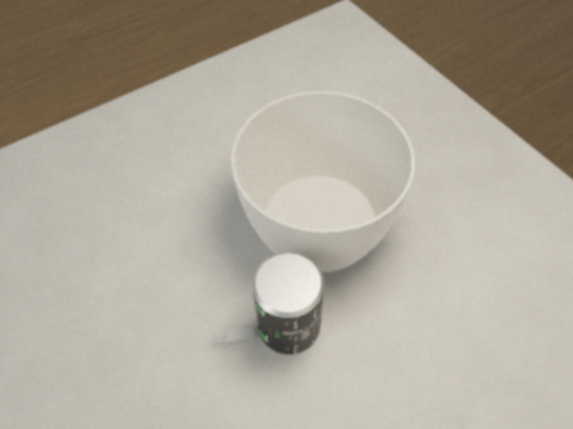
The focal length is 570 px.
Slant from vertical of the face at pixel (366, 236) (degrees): 6
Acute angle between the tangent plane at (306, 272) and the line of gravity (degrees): 89
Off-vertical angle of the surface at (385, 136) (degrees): 5
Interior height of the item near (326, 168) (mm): 134
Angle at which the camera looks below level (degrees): 56
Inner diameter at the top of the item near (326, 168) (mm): 202
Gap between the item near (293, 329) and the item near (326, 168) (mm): 11
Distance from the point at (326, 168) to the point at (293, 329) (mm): 269
